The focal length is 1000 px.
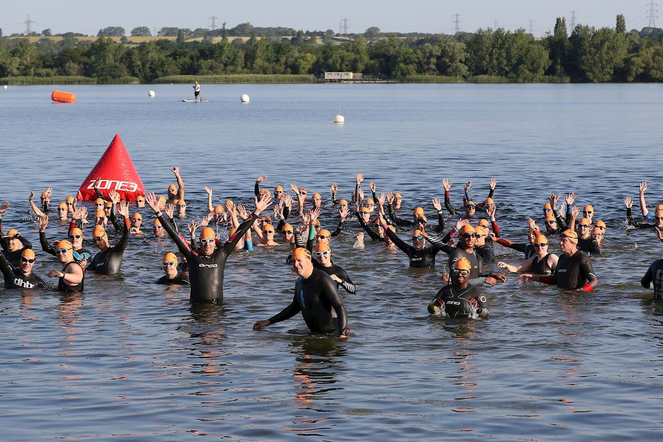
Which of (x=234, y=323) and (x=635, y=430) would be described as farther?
(x=234, y=323)

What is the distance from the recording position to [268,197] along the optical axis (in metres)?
17.2

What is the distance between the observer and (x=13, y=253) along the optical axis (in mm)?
20599

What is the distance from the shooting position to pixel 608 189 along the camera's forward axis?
3766 centimetres

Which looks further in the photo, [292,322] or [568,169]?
[568,169]

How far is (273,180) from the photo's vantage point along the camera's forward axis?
136 ft

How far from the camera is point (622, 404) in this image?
39.9 feet

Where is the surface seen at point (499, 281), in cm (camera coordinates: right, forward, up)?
(321, 1929, -115)

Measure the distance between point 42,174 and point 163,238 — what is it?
69.3 ft

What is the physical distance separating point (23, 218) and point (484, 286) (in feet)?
54.1

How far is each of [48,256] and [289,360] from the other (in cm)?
1151

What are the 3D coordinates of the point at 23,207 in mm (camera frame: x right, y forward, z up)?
(-10312, 33256, 453)

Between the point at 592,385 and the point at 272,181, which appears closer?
the point at 592,385

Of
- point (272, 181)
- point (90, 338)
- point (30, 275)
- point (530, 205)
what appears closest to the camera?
point (90, 338)

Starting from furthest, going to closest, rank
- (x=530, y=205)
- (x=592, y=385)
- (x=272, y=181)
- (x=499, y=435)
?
1. (x=272, y=181)
2. (x=530, y=205)
3. (x=592, y=385)
4. (x=499, y=435)

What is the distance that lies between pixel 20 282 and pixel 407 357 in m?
8.65

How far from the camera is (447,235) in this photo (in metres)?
21.4

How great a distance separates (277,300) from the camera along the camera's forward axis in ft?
61.6

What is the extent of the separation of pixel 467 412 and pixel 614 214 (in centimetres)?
2057

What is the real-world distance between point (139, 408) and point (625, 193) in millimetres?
27894

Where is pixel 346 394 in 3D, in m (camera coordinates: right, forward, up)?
(0.19, 12.59, -2.18)

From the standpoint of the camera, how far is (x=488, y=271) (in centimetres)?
2068

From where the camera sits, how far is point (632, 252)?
2396 centimetres
